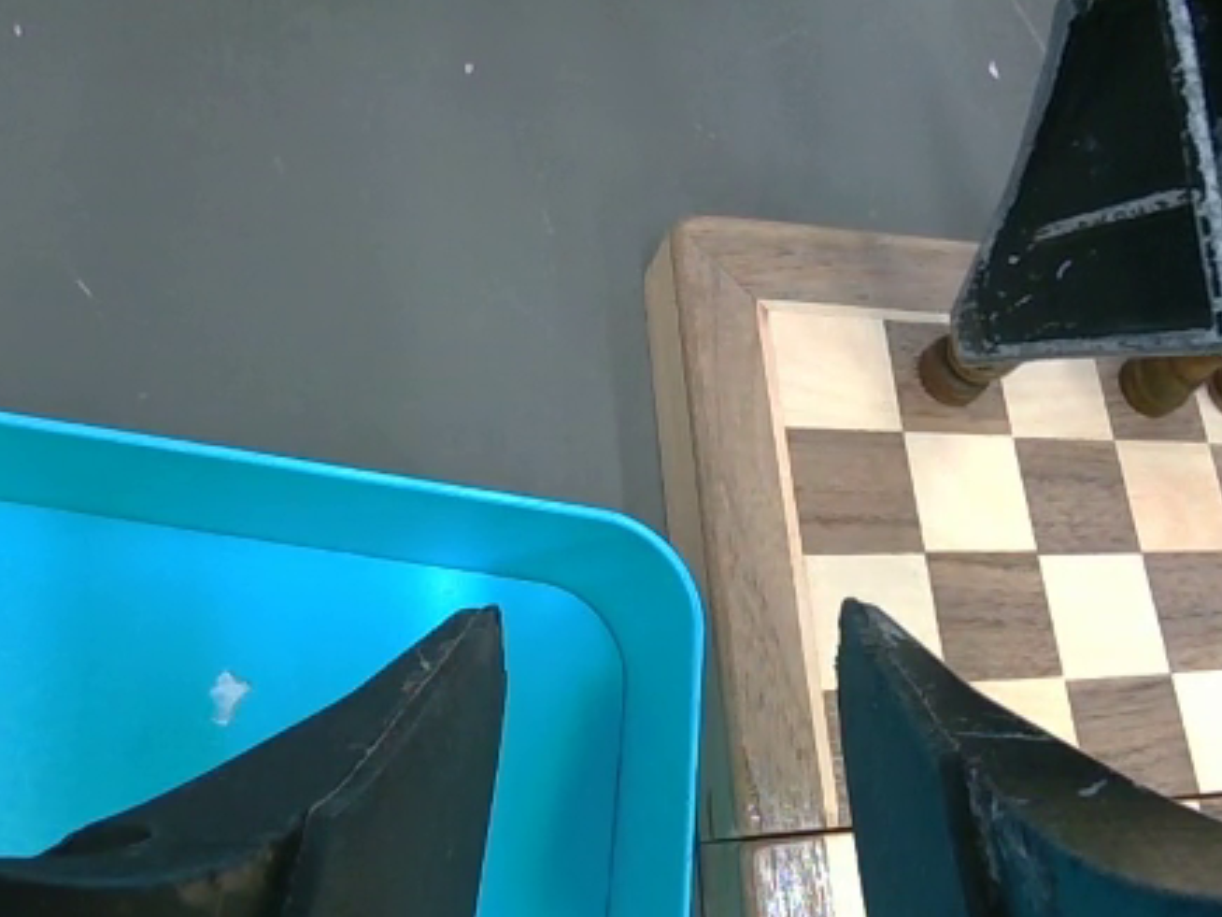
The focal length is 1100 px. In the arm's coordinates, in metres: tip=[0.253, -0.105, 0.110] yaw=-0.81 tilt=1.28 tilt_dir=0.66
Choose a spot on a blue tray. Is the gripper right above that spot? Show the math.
Blue tray: pixel (23, 623)
Spot straight below the gripper: (531, 747)
Offset right in the picture ≈ -0.101 m
Offset up in the picture ≈ 0.017 m
Picture right, in the arm's axes = (cos(yaw), sin(yaw)) = (cos(-0.81), sin(-0.81)) = (0.689, -0.724)
Picture up, in the arm's axes = (-sin(yaw), cos(yaw)) = (0.724, 0.689)
Move = offset right × picture right + offset up × picture up = -0.101 × (0.689, -0.724) + 0.017 × (0.724, 0.689) = (-0.057, 0.085) m
New position = tip + move = (0.253, -0.105) + (-0.057, 0.085) = (0.196, -0.020) m
Length of the move = √((-0.057)² + 0.085²) = 0.102 m
Lined up (within 0.02 m)? 0.102 ≥ 0.02, so no
